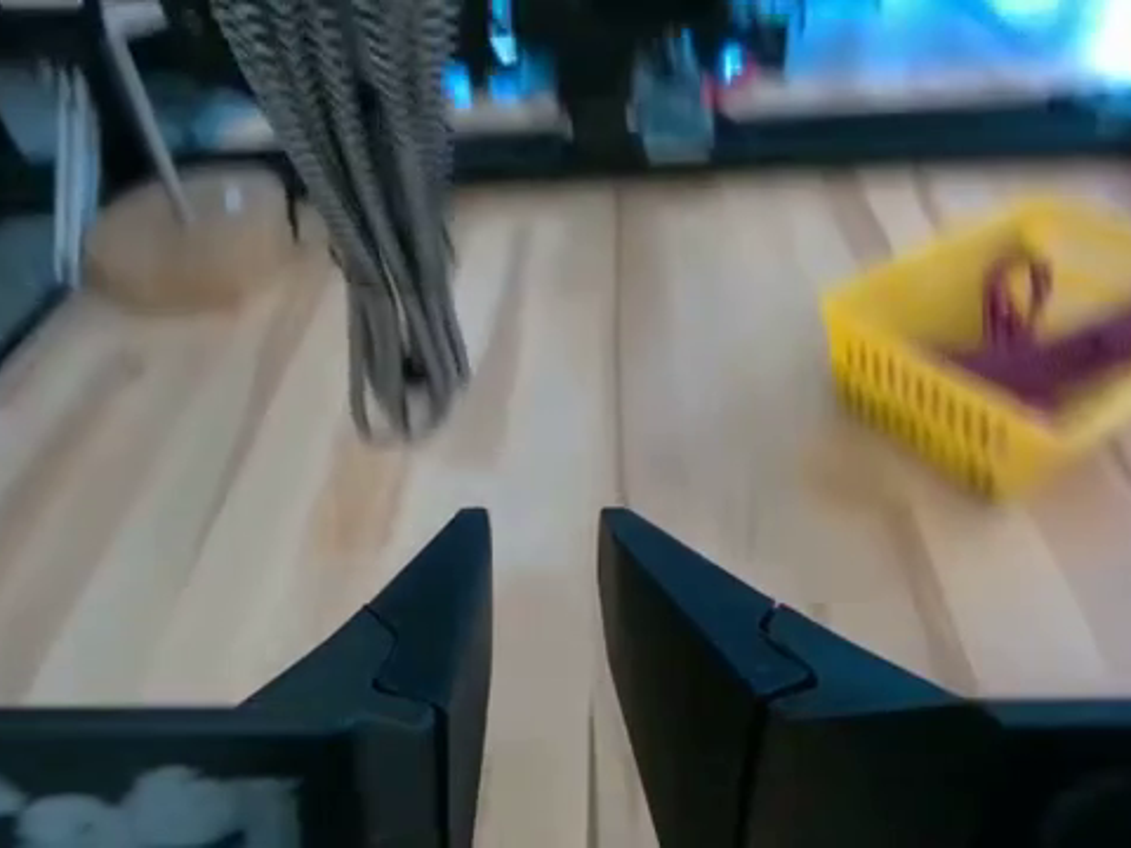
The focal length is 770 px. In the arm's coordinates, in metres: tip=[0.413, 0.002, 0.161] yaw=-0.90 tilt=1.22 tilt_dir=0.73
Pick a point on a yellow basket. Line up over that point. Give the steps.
Yellow basket: pixel (903, 314)
Going straight down, the gripper lands: below the image
Offset right in the image ≈ 0.166 m
Offset up in the image ≈ 0.236 m
Image right, in the arm's axes = (cos(yaw), sin(yaw)) = (cos(-0.90), sin(-0.90)) = (0.622, -0.783)
Image up, in the arm's axes = (-sin(yaw), cos(yaw)) = (0.783, 0.622)
Move = offset right × image right + offset up × image up = 0.166 × (0.622, -0.783) + 0.236 × (0.783, 0.622) = (0.288, 0.017) m
New position = tip + move = (0.413, 0.002) + (0.288, 0.017) = (0.701, 0.019) m
Length of the move = √(0.288² + 0.017²) = 0.289 m
Lined up to begin with (within 0.02 m)? 0.289 ≥ 0.02, so no
